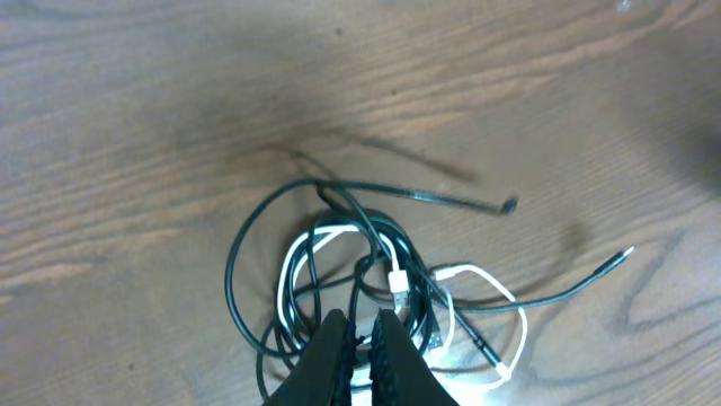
the depth at the surface at 526,319? Answer: around 11.9 inches
Measure the straight-line distance from the surface at 700,285 to the surface at 365,217. Answer: around 12.0 inches
How far is the surface at 703,272 located from the surface at 525,152? Answer: around 7.5 inches
Depth check: which is nearer the camera, the surface at 525,152 or the surface at 365,217? Answer: the surface at 365,217
Under 6.9 inches from the camera, the surface at 669,178? (yes/no) Answer: no
